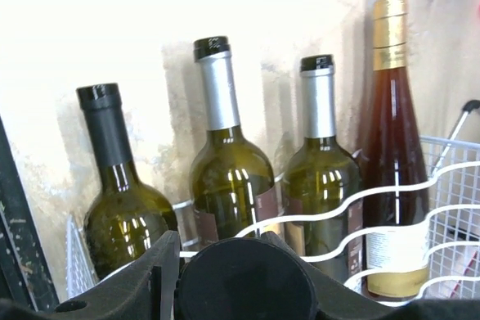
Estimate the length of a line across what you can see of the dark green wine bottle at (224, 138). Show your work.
Real size ~ 14.9 cm
Opposite edges: (208, 37), (239, 230)
Apparent size = sqrt((239 - 208)**2 + (230 - 37)**2) = 195 px
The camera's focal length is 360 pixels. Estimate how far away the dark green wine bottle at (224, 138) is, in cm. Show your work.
Depth = focal length * real size / apparent size = 360 * 14.9 / 195 = 27.5 cm
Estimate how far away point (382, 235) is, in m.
0.36
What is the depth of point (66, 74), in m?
0.28
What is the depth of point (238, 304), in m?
0.08
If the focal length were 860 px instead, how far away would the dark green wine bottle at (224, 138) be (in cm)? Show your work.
Depth = focal length * real size / apparent size = 860 * 14.9 / 195 = 65.7 cm
